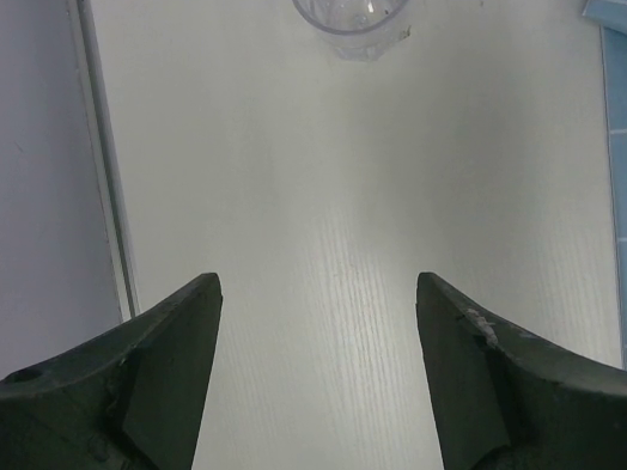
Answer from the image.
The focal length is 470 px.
Estimate how far from the lens the surface at 35,41 is. 16.3 inches.
Estimate how far from the lens the surface at 513,103 is. 14.1 inches.
Estimate how far from the lens the surface at 6,282 is. 14.1 inches.
Estimate how far from the lens the surface at 291,300 is. 15.8 inches.
Estimate how far from the lens the surface at 202,378 is. 5.0 inches.
